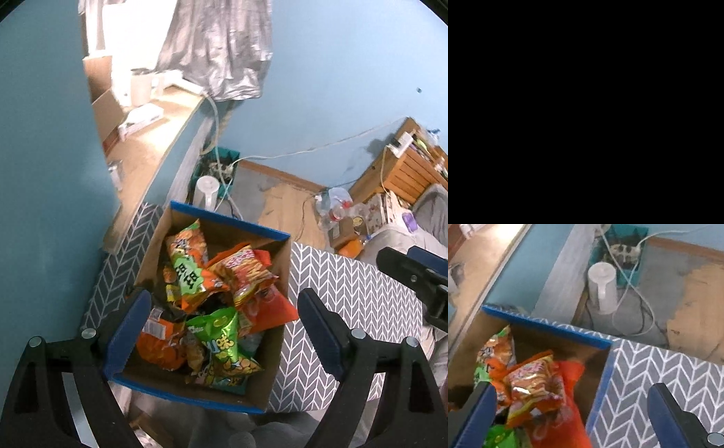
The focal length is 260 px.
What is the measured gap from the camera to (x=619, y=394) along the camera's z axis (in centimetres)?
41.3

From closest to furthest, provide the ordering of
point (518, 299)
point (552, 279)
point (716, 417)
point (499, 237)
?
point (716, 417) → point (499, 237) → point (518, 299) → point (552, 279)

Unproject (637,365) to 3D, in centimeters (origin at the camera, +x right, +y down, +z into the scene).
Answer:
(8.7, 4.9, 43.1)

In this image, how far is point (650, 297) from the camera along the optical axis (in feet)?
4.272

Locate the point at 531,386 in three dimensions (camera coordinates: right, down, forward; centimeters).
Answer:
(-6.6, 6.2, 30.8)

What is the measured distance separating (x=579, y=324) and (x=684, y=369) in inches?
34.92

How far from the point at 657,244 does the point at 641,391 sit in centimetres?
124.3

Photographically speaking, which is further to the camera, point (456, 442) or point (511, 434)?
point (511, 434)

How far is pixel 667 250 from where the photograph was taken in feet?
4.657

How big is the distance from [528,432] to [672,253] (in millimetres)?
1386

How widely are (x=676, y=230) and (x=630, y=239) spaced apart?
27.7cm

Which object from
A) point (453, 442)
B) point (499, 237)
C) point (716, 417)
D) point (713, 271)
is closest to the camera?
point (453, 442)

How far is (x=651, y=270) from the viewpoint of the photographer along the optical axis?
4.505ft

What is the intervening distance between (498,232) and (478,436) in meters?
0.613

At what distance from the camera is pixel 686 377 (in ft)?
1.339

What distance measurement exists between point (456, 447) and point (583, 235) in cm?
117.4

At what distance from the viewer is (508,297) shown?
2.351ft

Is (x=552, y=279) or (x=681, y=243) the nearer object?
(x=552, y=279)

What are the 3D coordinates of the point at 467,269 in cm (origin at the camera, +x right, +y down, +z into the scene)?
(-27.7, -15.4, 54.7)

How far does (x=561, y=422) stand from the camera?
29.4cm

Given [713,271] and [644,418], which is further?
[713,271]

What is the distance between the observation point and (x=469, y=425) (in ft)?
0.291

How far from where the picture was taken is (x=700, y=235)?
1.255 m
